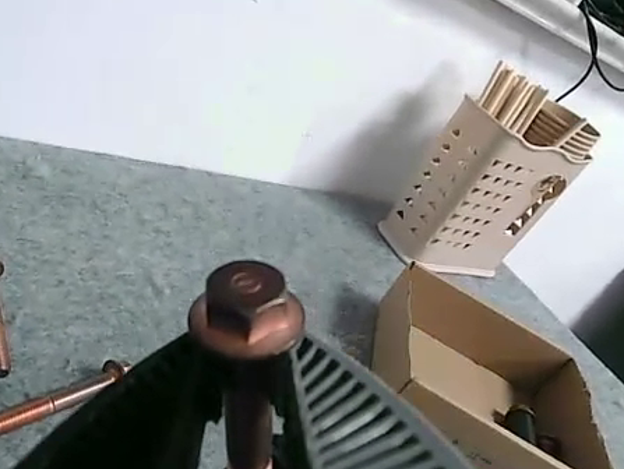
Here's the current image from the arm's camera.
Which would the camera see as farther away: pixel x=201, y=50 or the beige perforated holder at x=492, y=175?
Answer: the beige perforated holder at x=492, y=175
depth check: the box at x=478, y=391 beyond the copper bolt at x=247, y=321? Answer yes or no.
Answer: yes
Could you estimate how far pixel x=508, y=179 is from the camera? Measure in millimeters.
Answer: about 580 mm
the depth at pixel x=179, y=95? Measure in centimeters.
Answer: about 50.7 cm
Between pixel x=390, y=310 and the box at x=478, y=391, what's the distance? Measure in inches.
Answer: about 3.6 in
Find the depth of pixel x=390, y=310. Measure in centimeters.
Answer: about 48.6 cm
